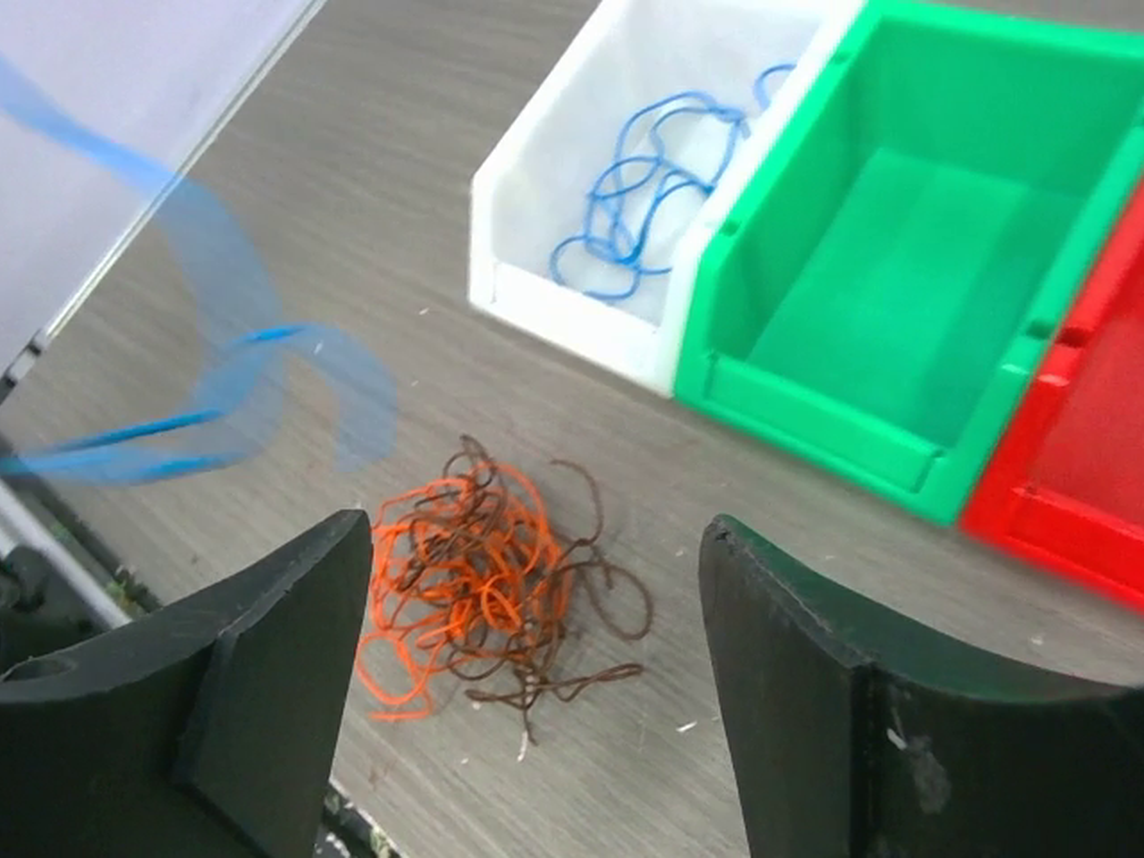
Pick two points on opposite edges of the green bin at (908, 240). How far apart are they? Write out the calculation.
Real span ≈ 12.1 cm
Edges: (781, 136), (1073, 295)
Span in pixels = √((1073 - 781)² + (295 - 136)²) = 332 px
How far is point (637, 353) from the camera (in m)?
0.339
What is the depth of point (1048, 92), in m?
0.300
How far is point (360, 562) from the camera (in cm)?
14.3
